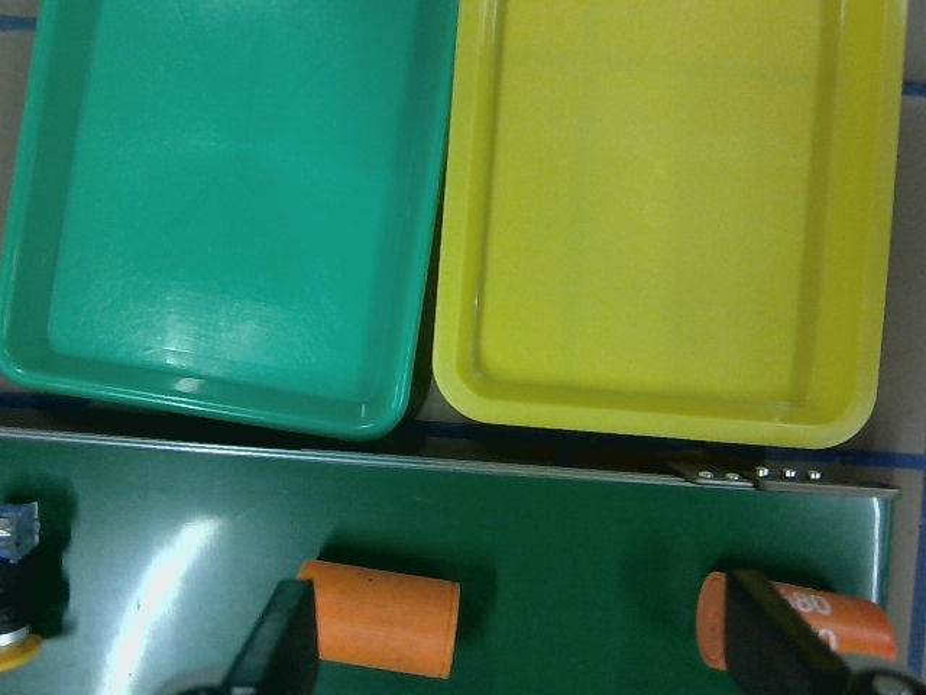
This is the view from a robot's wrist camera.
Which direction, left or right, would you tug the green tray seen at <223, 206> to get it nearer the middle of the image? right
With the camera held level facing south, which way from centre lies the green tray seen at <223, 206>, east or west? east
